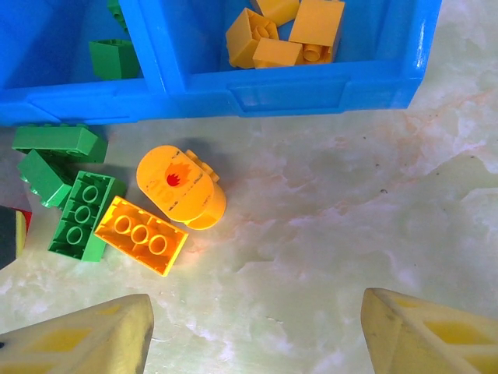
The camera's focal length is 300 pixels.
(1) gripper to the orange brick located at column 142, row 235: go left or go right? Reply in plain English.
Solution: To grasp the orange brick located at column 142, row 235, the jaws have to slide left.
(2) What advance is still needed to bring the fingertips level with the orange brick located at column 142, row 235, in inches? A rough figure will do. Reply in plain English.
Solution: In the gripper's forward direction, the gap from the tips to the orange brick located at column 142, row 235 measures 4 inches.
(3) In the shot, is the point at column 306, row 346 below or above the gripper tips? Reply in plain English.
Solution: In the shot, the point at column 306, row 346 is below the gripper tips.
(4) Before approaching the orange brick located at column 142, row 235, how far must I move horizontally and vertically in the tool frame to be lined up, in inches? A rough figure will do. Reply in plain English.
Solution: The sideways and vertical offset from the gripper's axis to the orange brick located at column 142, row 235 is 3 inches to the left and 2 inches down.
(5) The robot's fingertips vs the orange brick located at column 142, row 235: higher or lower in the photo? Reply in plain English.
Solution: The robot's fingertips are lower in the photo.
